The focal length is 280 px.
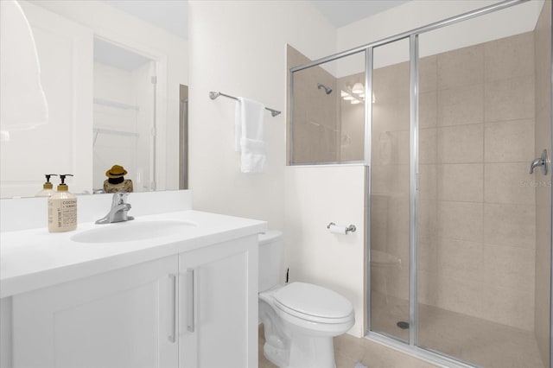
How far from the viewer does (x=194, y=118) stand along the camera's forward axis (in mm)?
1513

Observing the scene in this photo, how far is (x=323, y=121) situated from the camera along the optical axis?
6.69 ft

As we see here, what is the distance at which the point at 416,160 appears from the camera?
1.66 m

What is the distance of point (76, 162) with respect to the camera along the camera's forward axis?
42.9 inches

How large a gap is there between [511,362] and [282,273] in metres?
1.43

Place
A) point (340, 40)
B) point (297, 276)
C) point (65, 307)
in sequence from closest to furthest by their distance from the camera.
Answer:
1. point (65, 307)
2. point (297, 276)
3. point (340, 40)

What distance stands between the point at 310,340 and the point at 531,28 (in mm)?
2126

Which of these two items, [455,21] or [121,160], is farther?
[455,21]

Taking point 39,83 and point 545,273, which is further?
point 545,273

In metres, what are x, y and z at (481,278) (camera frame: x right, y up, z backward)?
(1.37, -0.63, -1.83)

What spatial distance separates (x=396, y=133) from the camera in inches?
67.7

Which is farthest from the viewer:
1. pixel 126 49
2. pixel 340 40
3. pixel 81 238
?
pixel 340 40

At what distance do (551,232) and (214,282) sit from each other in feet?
5.07

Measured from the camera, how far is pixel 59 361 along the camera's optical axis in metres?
0.62

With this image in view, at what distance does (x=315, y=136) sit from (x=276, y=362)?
147 cm

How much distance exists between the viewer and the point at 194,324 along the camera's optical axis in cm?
87

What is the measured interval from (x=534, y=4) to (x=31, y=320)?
255cm

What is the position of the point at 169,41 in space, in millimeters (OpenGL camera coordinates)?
(-541, 721, -1398)

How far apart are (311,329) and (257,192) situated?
0.93 metres

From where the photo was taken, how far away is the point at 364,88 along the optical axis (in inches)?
71.7

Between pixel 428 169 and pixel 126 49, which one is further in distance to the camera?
pixel 428 169

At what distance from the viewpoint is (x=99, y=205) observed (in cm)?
115

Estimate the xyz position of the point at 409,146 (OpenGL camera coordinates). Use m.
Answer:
(0.81, 0.23, -1.68)
